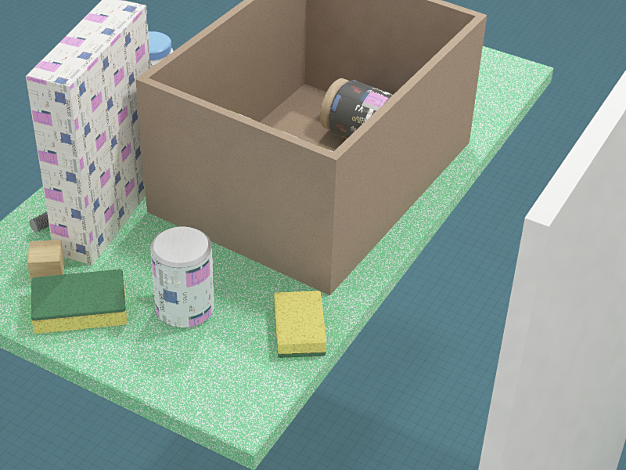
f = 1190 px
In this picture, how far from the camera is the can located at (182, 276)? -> Estimated at 1.43 m.
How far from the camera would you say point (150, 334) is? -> Maybe 1.48 m.
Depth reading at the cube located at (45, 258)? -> 1.52 m from the camera.
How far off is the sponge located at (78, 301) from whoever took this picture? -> The depth is 1.48 m.
